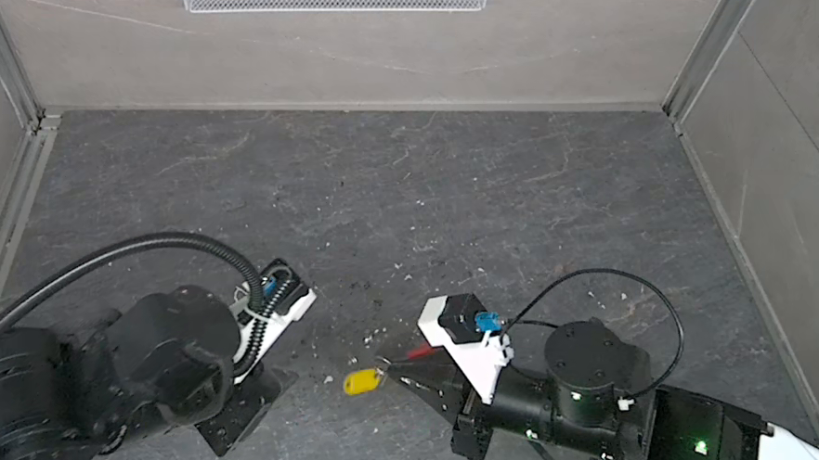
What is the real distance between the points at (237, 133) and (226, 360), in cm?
80.8
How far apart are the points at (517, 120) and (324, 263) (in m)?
0.46
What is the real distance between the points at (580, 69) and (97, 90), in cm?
87.1
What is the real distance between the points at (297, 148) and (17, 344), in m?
0.80
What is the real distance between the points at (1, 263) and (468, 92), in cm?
84.3
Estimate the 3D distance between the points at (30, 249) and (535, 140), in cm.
85.2
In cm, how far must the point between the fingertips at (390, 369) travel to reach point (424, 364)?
4.6
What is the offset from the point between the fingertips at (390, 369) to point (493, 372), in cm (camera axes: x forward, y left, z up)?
-6.5, -8.2, 1.7
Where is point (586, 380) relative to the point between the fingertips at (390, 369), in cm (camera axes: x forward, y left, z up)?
-16.5, -12.3, 4.1
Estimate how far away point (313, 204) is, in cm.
109.7
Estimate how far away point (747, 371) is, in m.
0.92
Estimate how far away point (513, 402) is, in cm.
56.2
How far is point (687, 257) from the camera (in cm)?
103.7
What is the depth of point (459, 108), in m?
1.24
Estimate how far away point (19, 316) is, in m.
0.39
